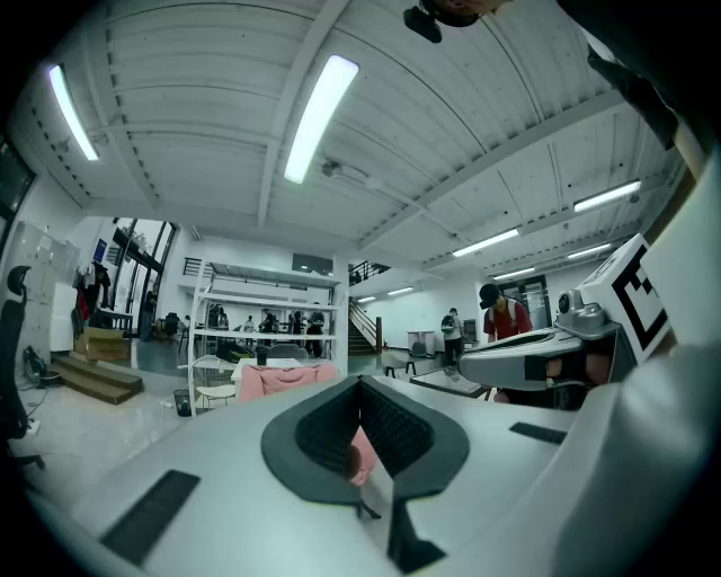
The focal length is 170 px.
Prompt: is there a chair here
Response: Yes

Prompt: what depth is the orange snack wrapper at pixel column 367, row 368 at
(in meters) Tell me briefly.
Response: I don't see any orange snack wrapper in this image.

